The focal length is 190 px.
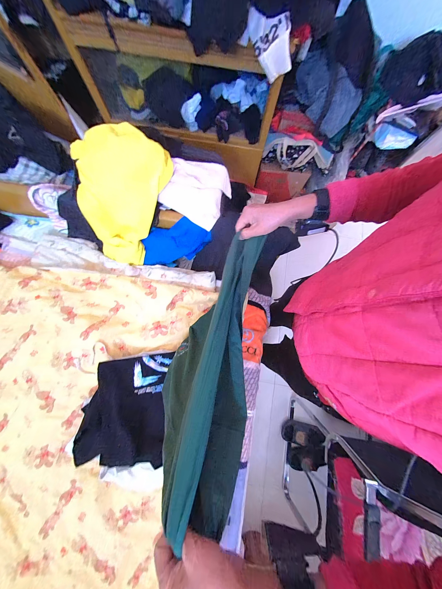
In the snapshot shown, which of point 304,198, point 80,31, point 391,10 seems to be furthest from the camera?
point 391,10

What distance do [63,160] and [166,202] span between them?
544 mm

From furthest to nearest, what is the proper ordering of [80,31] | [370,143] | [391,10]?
[370,143], [391,10], [80,31]

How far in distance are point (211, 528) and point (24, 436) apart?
2.518 ft

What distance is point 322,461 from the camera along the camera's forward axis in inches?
41.91

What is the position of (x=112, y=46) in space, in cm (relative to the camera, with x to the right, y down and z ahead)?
(-42.8, -98.0, 73.8)

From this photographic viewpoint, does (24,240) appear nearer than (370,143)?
Yes

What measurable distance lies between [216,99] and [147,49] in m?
0.389

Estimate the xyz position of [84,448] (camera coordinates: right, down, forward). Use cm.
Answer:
(-41.2, 46.6, 56.3)

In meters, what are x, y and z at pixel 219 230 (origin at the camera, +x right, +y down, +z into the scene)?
(-0.006, -0.244, 0.705)

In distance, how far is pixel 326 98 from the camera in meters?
0.959

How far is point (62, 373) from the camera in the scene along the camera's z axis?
66.8 centimetres

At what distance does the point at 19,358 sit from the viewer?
2.204ft

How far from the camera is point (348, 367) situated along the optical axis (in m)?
0.239

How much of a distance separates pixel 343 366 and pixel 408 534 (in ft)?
3.901

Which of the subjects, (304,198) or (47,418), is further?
(47,418)

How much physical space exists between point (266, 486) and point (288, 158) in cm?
199.3

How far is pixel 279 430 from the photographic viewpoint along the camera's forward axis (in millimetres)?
1334

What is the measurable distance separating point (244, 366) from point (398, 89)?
153.9 cm

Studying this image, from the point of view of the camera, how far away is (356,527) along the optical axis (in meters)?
0.703

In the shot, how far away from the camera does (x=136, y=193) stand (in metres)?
0.645

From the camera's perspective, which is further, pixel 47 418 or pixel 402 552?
pixel 402 552

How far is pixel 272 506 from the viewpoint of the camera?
1.064m
